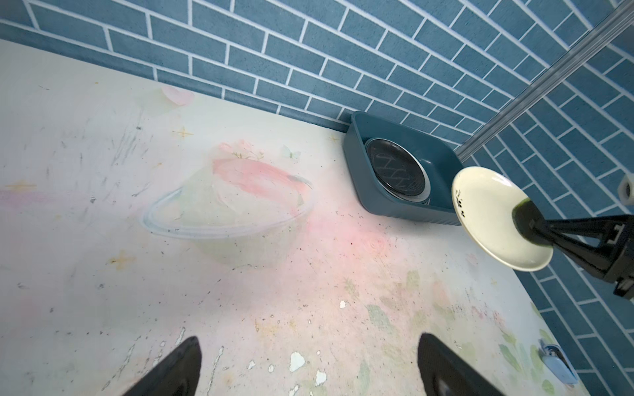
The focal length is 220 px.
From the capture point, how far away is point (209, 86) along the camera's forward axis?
46.1 cm

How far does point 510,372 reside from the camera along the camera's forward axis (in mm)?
400

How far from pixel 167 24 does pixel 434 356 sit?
53.2 cm

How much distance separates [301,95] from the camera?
512 mm

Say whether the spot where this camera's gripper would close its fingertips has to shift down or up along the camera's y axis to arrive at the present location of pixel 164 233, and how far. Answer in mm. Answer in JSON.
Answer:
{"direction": "up", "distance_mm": 31}

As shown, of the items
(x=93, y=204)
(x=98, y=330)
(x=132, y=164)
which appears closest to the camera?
(x=98, y=330)

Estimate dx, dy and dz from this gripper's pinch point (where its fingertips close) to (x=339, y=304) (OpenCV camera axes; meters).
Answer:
(0.047, 0.072, 0.237)

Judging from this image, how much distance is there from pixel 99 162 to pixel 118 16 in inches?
9.32

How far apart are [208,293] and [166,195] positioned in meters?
0.14

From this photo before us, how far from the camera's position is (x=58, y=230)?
243 mm

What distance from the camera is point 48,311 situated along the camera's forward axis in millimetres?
209

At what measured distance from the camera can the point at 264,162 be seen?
415 mm

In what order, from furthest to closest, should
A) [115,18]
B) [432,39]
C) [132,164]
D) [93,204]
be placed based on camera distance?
[432,39] > [115,18] > [132,164] > [93,204]

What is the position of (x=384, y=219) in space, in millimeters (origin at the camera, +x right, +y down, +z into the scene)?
(162, 8, 471)

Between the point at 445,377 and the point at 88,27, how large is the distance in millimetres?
591

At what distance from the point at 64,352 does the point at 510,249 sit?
510 mm

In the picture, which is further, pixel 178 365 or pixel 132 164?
pixel 132 164

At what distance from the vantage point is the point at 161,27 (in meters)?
0.37

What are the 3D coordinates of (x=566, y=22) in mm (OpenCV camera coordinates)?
(557, -394, 484)

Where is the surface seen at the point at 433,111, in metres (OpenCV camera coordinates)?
(0.348, -0.273, 0.616)

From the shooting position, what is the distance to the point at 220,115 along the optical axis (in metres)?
0.43

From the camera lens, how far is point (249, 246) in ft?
1.05

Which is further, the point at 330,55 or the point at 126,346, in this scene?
the point at 330,55

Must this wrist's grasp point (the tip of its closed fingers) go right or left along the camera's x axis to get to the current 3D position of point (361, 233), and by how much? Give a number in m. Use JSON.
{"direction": "right", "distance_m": 0.101}

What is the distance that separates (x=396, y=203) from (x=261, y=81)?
1.194ft

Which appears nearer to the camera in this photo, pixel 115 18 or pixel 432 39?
pixel 115 18

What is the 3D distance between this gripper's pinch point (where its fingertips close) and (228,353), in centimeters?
20.0
